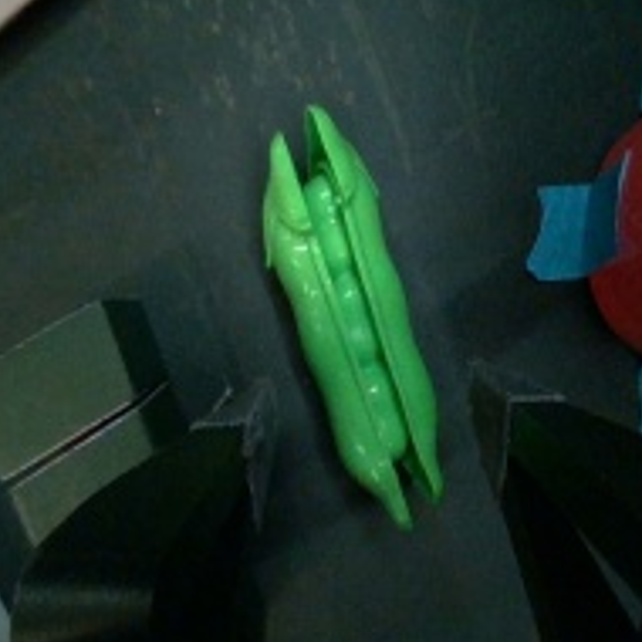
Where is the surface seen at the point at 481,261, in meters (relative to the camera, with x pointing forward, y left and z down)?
(0.167, -0.051, -0.014)

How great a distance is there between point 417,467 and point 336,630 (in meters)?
0.054

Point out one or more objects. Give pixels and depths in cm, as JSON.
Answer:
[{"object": "peas", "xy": [353, 319], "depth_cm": 14.2}]

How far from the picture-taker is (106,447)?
128 mm

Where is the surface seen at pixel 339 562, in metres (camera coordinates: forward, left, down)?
(0.165, -0.006, 0.057)

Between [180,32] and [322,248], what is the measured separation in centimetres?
6.7

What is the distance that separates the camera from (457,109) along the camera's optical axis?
0.165 m

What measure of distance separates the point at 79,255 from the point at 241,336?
0.050m

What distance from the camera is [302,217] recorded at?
137mm

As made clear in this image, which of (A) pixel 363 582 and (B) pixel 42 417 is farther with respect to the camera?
(A) pixel 363 582

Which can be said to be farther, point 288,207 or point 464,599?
point 464,599

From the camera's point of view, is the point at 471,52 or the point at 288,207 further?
the point at 471,52

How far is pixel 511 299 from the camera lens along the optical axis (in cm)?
16.8

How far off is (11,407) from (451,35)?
0.145 meters

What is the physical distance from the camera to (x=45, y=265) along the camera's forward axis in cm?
15.6

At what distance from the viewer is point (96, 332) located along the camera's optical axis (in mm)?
127

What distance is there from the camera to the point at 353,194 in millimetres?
139

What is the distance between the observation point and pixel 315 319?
0.465ft
